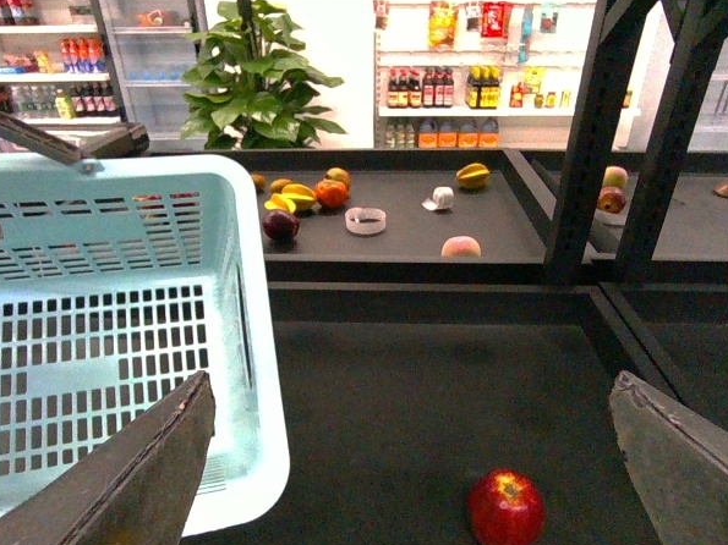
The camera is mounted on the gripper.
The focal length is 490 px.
Prompt: Is the camera more than 300 cm away from the mango at pixel (297, 197)?
Response: No

Prompt: Is the raised shelf at pixel (398, 237) at less than 200 cm from the camera?
Response: Yes

Prompt: Please tell me the depth of the apple at pixel (505, 510) as seen from the camera. In centimetres, please. Round it.
Response: ~48 cm

Prompt: Tell me how far into the scene the surface at (182, 473) sits, measured from the camera. In centimetres, please. Round it.
Response: ~8 cm

Prompt: Range to the surface at (409, 246)? In centimetres, please. Round it.
Response: ~111 cm

Prompt: Of the surface at (640, 240) and the surface at (634, 445), which sits deeper in the scene?
Response: The surface at (640, 240)

Prompt: How far away from the viewer does the surface at (498, 460) sit? In centimetres, please. Round it.
Response: ~61 cm

